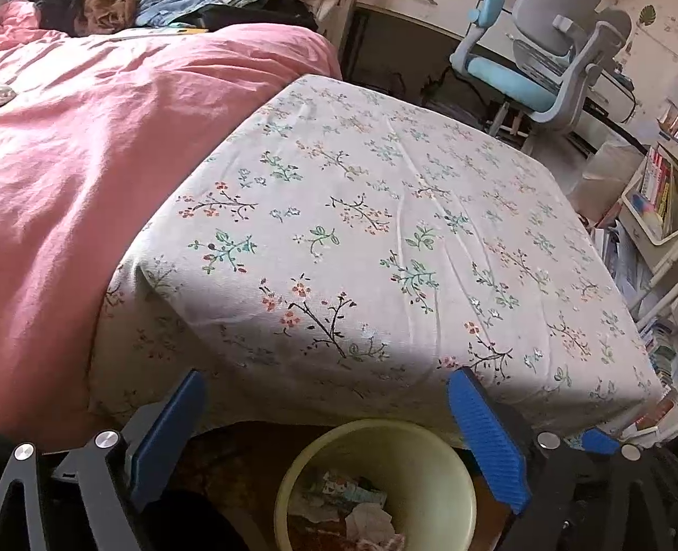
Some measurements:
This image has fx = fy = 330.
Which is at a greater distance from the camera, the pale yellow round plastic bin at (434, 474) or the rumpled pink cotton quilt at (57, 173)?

the pale yellow round plastic bin

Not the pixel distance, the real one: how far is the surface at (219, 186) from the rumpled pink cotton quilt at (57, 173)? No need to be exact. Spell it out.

six inches

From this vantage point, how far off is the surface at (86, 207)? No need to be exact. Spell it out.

seven inches

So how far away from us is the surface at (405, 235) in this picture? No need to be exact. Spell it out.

eleven inches

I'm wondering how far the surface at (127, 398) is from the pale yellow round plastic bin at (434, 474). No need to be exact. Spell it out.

fourteen inches

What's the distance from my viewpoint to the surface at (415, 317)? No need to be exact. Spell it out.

eight inches

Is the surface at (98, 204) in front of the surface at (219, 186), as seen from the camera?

yep

